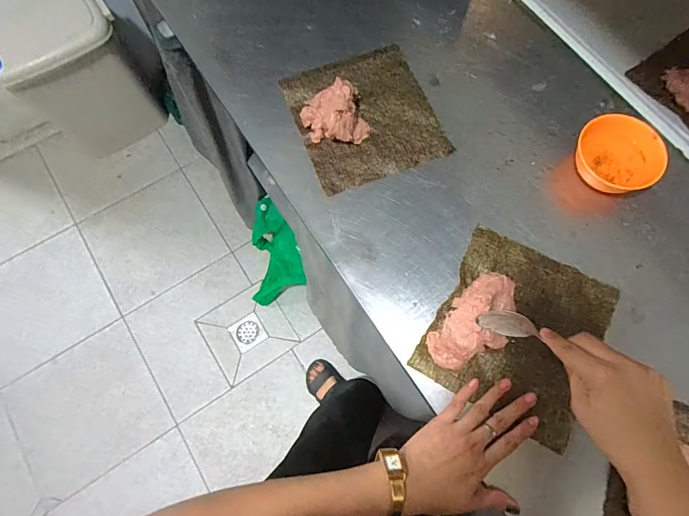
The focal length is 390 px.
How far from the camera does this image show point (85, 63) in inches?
48.35

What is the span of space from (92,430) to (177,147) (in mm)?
985

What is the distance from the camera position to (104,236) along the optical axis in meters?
1.424

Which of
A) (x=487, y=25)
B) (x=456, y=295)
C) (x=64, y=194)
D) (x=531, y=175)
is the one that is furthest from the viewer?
(x=64, y=194)

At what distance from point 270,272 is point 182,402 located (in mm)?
478

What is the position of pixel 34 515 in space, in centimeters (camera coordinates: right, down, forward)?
(-85.1, 71.7, 115.8)

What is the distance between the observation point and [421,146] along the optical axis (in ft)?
1.720

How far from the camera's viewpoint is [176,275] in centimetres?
136.2

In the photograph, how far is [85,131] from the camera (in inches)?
55.88

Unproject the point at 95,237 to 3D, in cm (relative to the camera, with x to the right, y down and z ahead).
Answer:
(-84.9, -6.8, 142.3)

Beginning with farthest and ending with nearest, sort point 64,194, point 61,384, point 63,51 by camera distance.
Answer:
point 64,194 → point 61,384 → point 63,51

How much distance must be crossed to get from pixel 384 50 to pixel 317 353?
92.2cm

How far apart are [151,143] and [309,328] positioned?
92.4cm

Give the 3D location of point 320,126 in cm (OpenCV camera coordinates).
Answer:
(-2.9, -17.5, 52.6)

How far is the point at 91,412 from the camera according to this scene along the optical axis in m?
1.257

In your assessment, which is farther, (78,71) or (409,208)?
(78,71)

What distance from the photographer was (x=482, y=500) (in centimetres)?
37.3

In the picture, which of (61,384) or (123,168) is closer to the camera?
(61,384)

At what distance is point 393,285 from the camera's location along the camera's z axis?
1.541 ft

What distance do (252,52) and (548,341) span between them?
56.3cm

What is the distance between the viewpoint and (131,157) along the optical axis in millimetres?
1502

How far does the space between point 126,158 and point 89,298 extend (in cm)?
52.2

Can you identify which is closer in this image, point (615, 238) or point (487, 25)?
point (615, 238)
